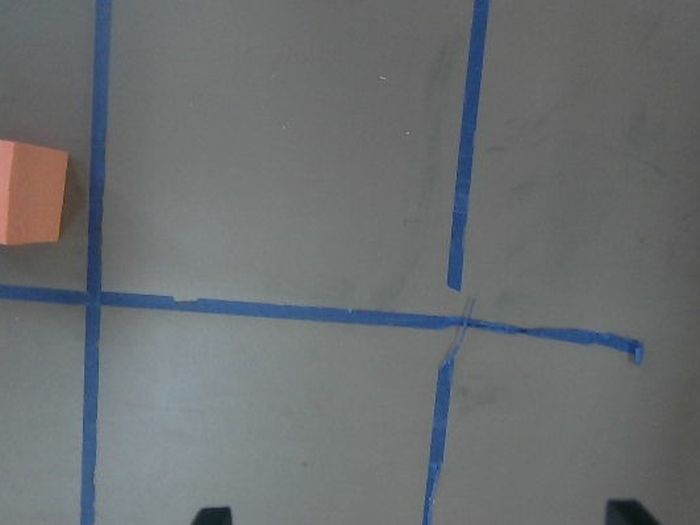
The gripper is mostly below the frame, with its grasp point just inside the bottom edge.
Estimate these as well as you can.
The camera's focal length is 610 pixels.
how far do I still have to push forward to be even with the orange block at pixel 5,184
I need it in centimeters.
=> ~19.4 centimeters.
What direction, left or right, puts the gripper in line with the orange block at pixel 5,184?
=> Left.
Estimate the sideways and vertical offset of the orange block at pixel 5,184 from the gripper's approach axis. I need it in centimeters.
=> Left 22.0 centimeters and up 10.2 centimeters.
